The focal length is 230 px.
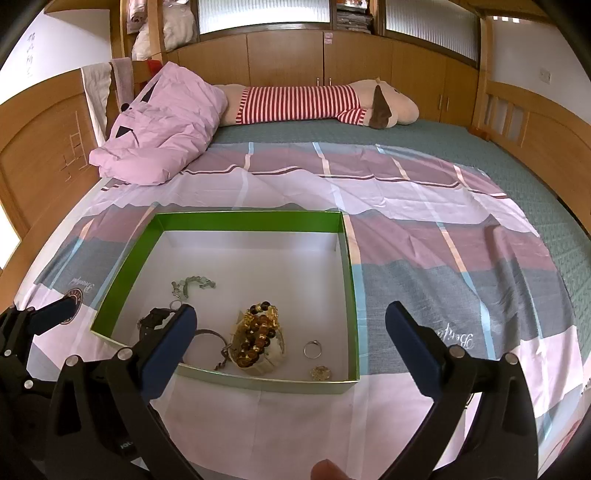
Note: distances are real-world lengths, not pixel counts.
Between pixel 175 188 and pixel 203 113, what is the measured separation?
345 millimetres

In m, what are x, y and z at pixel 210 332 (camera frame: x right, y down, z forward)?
(-0.098, 0.111, 0.245)

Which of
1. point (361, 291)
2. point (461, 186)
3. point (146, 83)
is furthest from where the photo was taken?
point (146, 83)

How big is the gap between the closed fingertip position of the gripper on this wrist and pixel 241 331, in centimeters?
13.3

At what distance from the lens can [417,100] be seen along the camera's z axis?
101.1 cm

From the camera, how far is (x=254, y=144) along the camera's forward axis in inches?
26.07

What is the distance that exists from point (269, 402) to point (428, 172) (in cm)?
62.5

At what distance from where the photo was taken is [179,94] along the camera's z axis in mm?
601

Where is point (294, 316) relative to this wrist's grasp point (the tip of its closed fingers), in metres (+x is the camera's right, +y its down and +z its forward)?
(0.001, 0.055, 0.132)

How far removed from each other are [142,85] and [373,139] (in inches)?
41.65

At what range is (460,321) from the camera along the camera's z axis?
229 mm

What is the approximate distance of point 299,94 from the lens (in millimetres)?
850

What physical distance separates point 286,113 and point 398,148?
0.512 metres

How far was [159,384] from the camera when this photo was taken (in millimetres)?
61

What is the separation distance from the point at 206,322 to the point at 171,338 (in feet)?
0.658

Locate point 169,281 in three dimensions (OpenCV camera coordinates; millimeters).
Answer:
(-184, 62, 301)

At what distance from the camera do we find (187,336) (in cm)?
8.7

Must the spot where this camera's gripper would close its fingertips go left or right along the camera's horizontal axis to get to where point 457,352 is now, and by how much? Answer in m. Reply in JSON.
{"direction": "right", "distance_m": 0.059}

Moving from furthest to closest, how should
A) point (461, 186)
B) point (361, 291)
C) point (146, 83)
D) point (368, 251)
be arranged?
point (146, 83)
point (461, 186)
point (368, 251)
point (361, 291)

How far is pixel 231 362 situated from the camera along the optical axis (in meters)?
0.219

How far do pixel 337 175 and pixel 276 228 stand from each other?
26.7cm

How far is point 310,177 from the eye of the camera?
484 mm

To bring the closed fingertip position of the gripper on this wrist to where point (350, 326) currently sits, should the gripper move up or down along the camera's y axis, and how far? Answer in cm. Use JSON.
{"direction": "down", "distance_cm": 4.3}

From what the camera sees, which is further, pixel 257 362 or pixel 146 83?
pixel 146 83

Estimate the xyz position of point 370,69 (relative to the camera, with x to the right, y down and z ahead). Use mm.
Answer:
(421, -920, 916)

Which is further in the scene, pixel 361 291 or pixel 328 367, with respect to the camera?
pixel 361 291

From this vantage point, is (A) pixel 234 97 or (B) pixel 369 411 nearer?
(B) pixel 369 411
